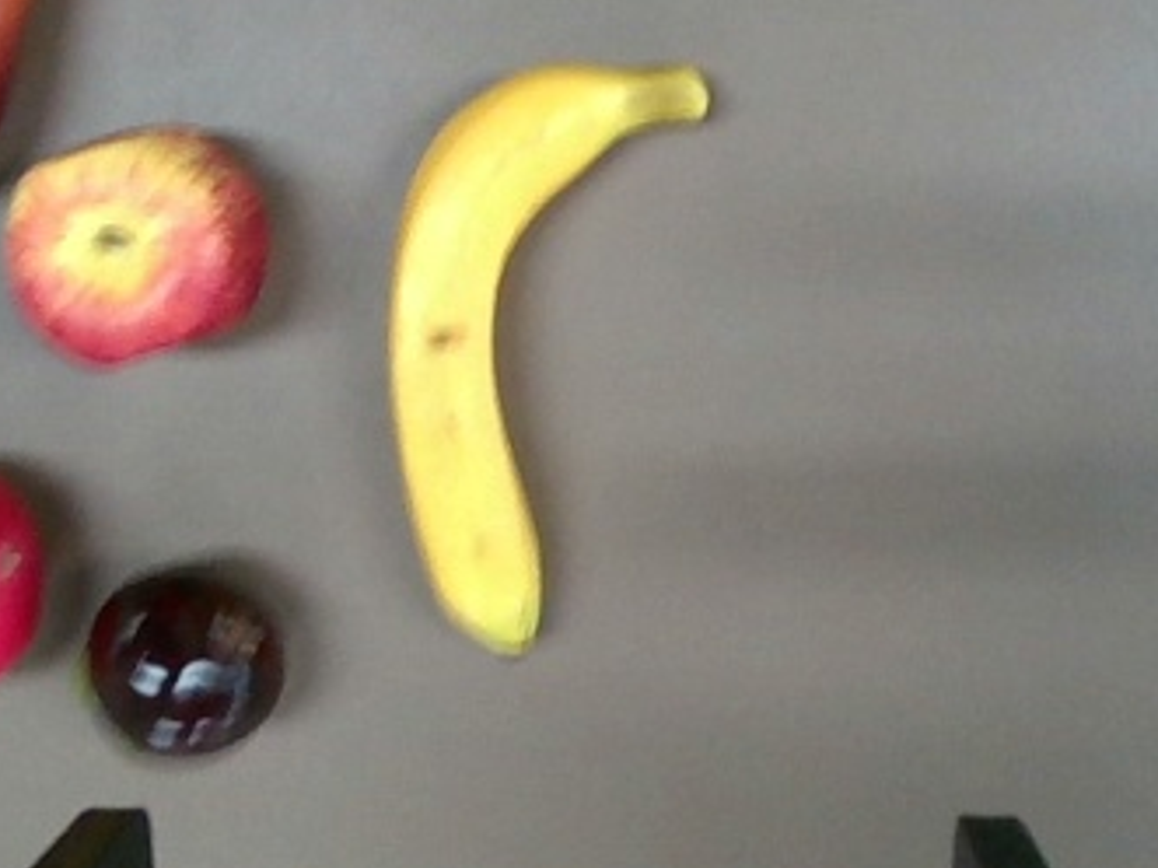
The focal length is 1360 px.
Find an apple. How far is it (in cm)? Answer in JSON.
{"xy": [141, 229], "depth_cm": 37.3}
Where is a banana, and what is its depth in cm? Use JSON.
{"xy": [537, 131], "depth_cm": 40.3}
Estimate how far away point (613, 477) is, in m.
0.450
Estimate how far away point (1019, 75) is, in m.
0.435
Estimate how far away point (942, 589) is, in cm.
45.7
